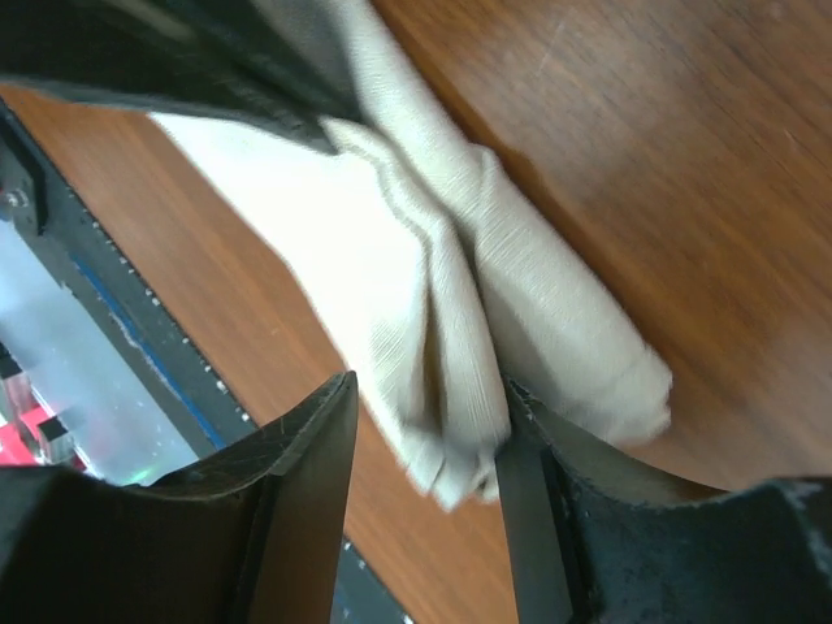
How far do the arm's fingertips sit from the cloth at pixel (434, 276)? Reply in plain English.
Around 3.4 cm, I'd say.
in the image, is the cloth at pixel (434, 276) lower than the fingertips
No.
